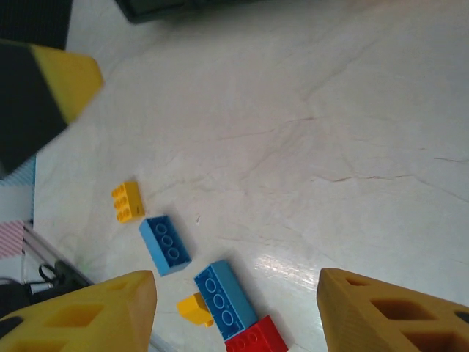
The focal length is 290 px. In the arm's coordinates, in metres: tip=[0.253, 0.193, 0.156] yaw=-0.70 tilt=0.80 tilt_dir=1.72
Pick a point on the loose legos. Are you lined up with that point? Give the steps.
Loose legos: pixel (165, 244)
Spot straight below the gripper: (358, 229)
Error right in the picture ≈ -0.197 m
Error up in the picture ≈ -0.030 m
Picture right, in the arm's axes = (cos(yaw), sin(yaw)) = (cos(-0.70), sin(-0.70)) = (0.765, -0.644)
Picture up, in the arm's axes = (-sin(yaw), cos(yaw)) = (0.644, 0.765)
Move = error right × picture right + error up × picture up = -0.197 × (0.765, -0.644) + (-0.030) × (0.644, 0.765) = (-0.170, 0.104) m
Goal = tip + move = (0.253, 0.193) + (-0.170, 0.104) = (0.083, 0.297) m
Length of the move = √((-0.170)² + 0.104²) = 0.199 m
Lined up (within 0.02 m)? 0.199 ≥ 0.02, so no
